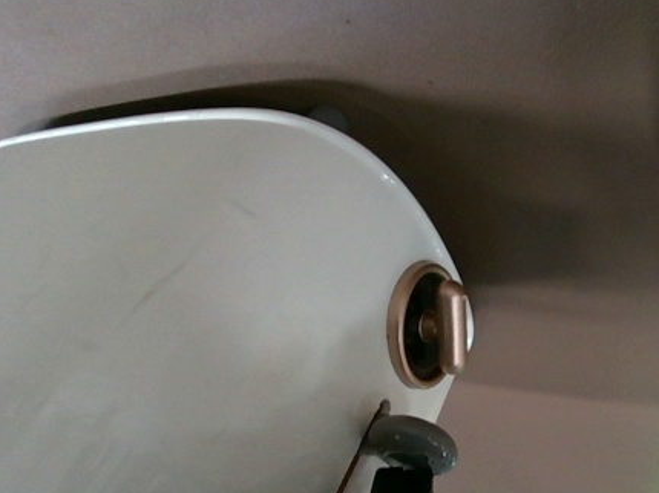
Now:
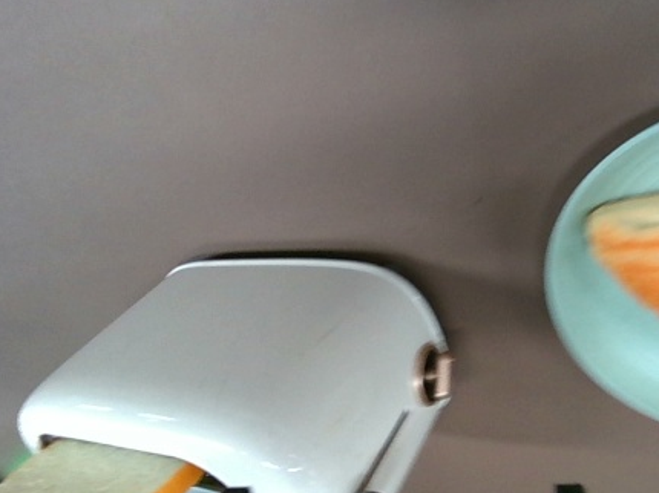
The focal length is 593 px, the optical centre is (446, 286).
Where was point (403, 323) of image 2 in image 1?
[356, 234]
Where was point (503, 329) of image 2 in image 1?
[574, 223]
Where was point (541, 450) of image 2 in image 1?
[642, 413]
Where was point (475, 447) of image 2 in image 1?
[529, 404]
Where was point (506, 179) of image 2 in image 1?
out of view
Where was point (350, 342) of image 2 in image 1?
[216, 300]
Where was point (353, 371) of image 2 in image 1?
[221, 375]
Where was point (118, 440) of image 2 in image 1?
out of view
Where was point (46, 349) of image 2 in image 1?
out of view
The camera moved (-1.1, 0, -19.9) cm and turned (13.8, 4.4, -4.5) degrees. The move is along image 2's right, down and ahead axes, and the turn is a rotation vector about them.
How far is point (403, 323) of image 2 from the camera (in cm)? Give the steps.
Match in image 1: (356, 234)
Lens distortion: small
Without the rotation = (356, 234) rotated by (-13.8, -4.4, 4.5) degrees = (307, 369)
Shift in x = 307 - 403 = -96 px
Pixels from centre = 307 - 446 = -139 px
Depth = (focal length × move right - pixels from centre × move ahead) / shift = (593 × (-1.1) - (-139) × (-19.9)) / (-96) = (-652.3 - 2766.1) / (-96) = -3418.4 / (-96) = 35.6 cm
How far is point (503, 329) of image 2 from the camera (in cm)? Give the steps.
Match in image 1: (574, 223)
Lens distortion: small
Without the rotation = (574, 223) rotated by (-13.8, -4.4, 4.5) degrees = (526, 375)
Shift in y = 375 - 329 = 46 px
Pixels from centre = 375 - 286 = 89 px
Depth = (focal length × move down - pixels from centre × move ahead) / shift = (593 × 0 - 89 × (-19.9)) / 46 = (0 - (-1771.1)) / 46 = 1771.1 / 46 = 38.5 cm
